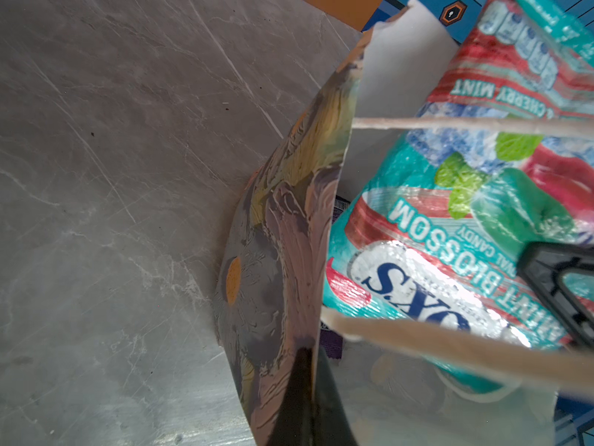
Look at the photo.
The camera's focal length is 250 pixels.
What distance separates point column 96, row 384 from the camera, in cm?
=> It's roughly 25.7 centimetres from the lens.
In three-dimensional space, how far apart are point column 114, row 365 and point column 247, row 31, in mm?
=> 446 millimetres
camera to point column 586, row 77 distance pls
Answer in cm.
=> 10.4 centimetres.
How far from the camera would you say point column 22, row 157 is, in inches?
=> It's 10.4 inches away.
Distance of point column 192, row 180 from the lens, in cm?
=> Its depth is about 32.2 centimetres.
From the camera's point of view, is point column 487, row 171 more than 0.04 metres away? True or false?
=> True
